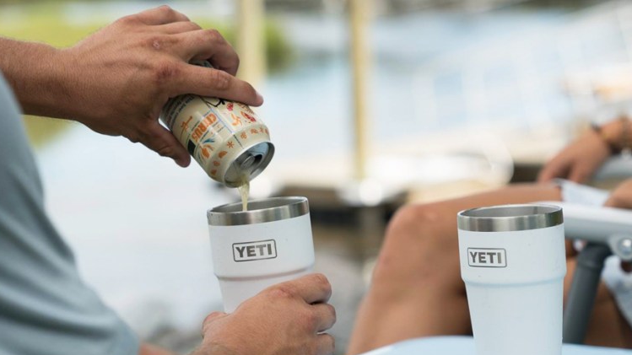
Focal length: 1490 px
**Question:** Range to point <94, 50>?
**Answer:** around 1.38 m

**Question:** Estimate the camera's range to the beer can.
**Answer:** around 1.29 m

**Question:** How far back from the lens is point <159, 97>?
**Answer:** around 1.35 m

